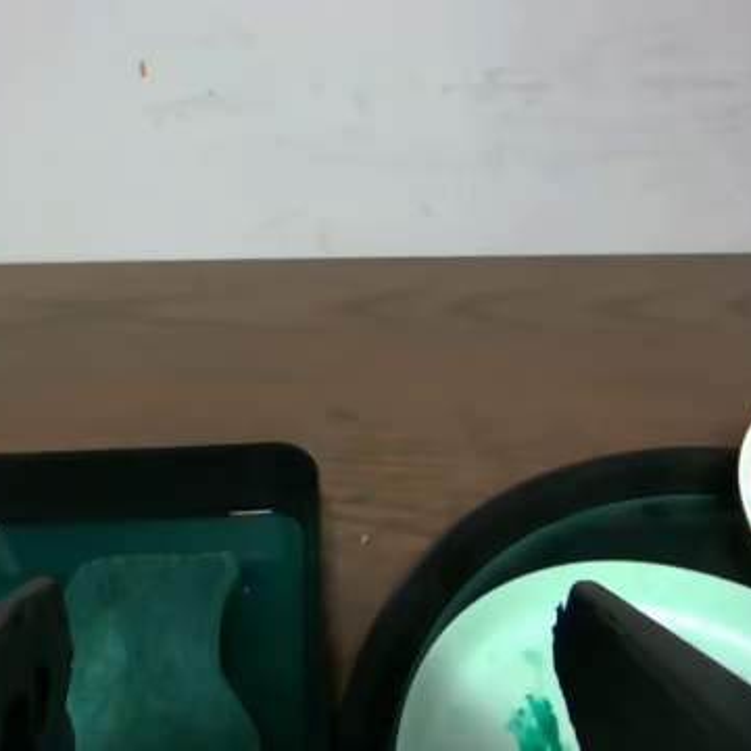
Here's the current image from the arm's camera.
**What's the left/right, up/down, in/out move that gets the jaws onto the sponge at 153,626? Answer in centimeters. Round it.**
left 6 cm, down 13 cm, forward 12 cm

